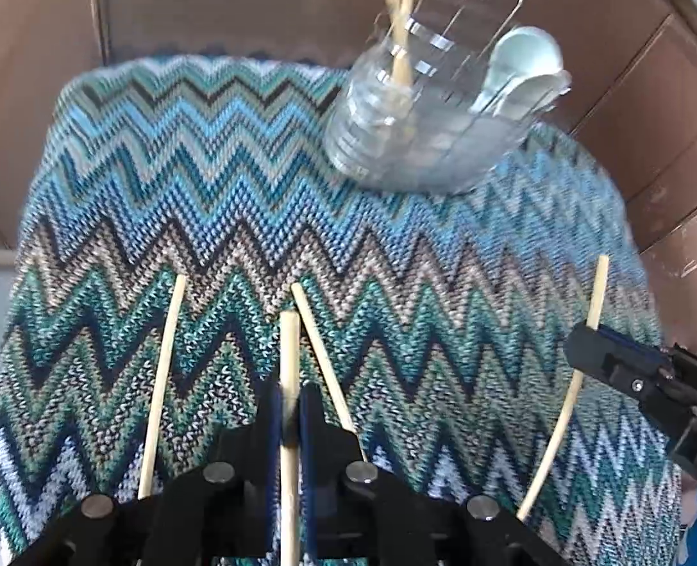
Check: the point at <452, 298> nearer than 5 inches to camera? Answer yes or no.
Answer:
No
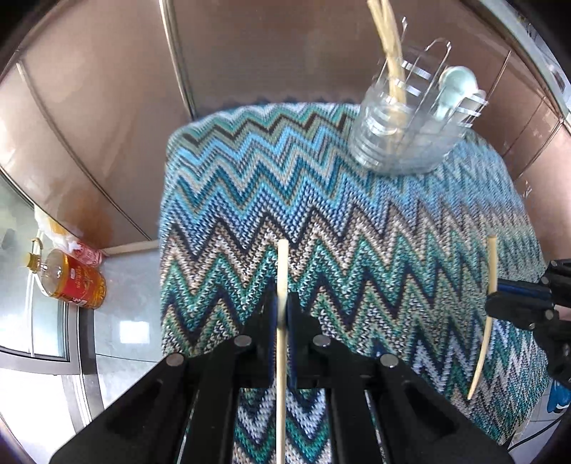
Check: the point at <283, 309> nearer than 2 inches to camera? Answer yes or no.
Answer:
No
